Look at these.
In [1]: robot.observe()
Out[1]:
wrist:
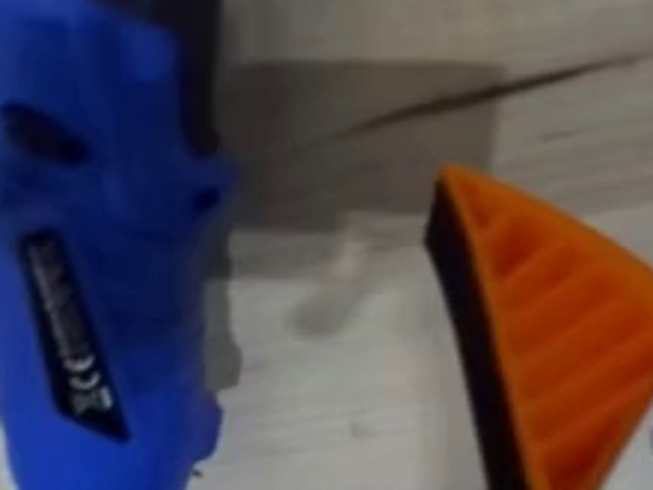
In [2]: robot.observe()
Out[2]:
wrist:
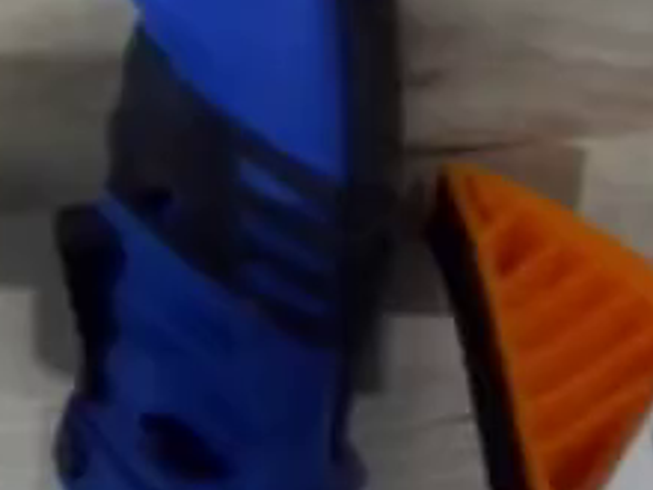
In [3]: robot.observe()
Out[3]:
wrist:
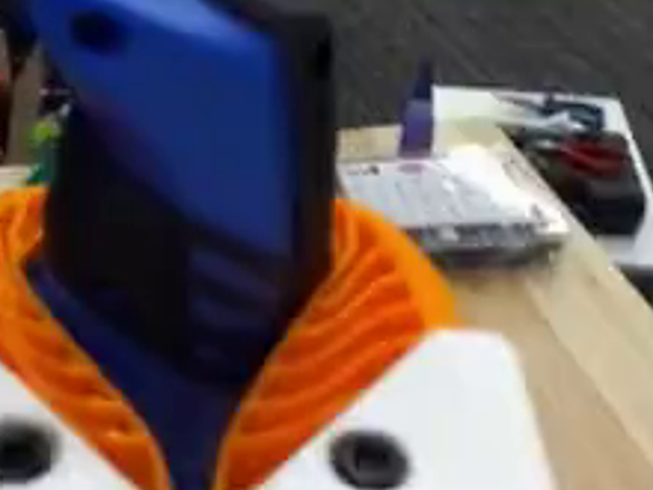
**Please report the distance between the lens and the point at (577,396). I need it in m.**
0.833

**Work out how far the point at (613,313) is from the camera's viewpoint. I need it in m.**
0.911

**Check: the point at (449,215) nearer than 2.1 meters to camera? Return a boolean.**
true

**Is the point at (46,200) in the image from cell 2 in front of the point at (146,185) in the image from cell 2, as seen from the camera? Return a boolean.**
false

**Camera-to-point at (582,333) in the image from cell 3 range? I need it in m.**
0.888

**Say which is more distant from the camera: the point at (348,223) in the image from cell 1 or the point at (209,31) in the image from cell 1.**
point at (348,223) in the image from cell 1

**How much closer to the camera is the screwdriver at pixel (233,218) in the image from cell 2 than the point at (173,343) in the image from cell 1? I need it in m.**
0.059

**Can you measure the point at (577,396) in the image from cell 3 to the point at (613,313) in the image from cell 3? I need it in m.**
0.106

